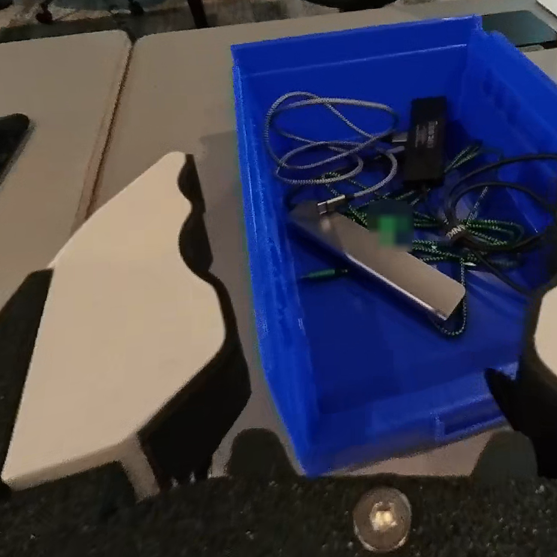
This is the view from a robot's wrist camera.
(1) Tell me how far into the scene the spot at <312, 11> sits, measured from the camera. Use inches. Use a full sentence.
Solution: The spot at <312, 11> lies at roughly 85.3 inches from the camera.
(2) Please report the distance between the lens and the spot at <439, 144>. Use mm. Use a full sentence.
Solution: The estimated depth of the spot at <439, 144> from the camera is 358 millimeters.
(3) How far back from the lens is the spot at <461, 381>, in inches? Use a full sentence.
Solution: From where the picture was taken, the spot at <461, 381> is about 8.9 inches away.
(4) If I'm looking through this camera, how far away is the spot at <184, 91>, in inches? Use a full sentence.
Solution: The distance between the lens and the spot at <184, 91> is 20.7 inches.
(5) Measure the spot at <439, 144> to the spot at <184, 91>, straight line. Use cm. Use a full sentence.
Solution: A string stretched from the spot at <439, 144> to the spot at <184, 91> would measure 30.0 centimeters.
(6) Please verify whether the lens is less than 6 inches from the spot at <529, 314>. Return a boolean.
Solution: true
